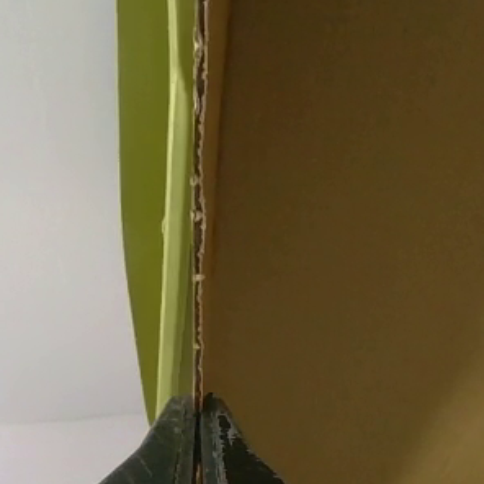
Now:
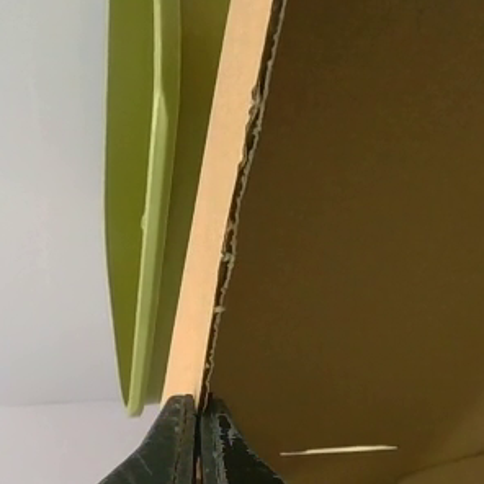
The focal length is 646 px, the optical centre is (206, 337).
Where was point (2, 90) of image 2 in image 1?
[1, 88]
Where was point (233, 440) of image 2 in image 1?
on the gripper
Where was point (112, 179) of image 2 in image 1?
[124, 179]
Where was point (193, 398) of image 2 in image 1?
on the gripper
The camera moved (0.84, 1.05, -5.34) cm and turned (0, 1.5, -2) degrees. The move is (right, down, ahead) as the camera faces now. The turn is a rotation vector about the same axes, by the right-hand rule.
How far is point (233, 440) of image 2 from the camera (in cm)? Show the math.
Same point in image 1: it moves with the camera, so can't triangulate
Estimated depth ≈ 11.5 cm
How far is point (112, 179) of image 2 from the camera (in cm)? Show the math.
Same point in image 1: (124, 179)
Lens distortion: small
Corrected for the turn = (124, 179) rotated by (0, -1.5, 2) degrees = (112, 175)
Disparity in y = 175 - 179 = -4 px, too small to triangulate
Estimated depth ≈ 64.6 cm
